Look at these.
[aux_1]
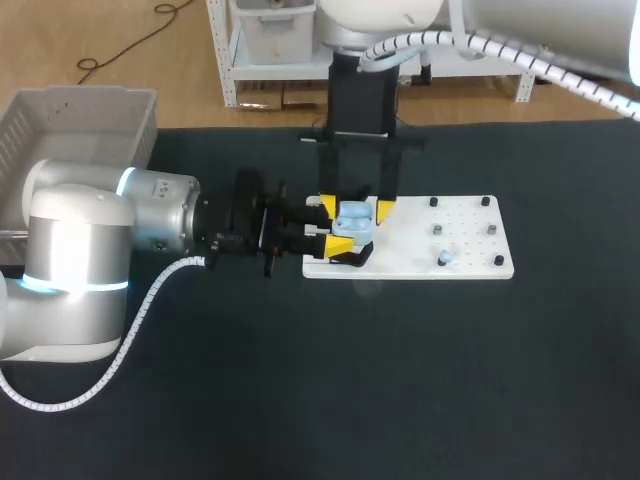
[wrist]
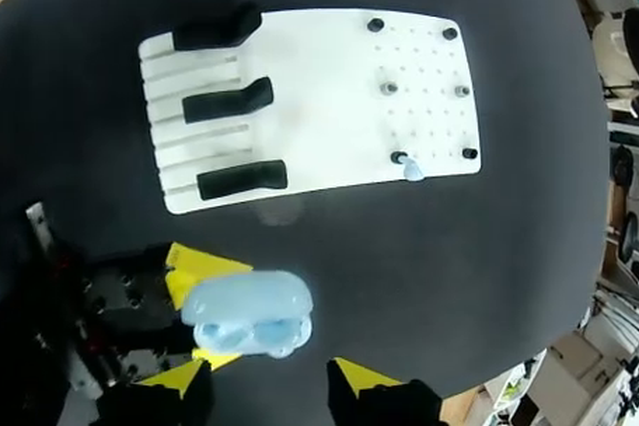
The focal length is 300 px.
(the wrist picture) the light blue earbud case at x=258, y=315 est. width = 4.7 cm
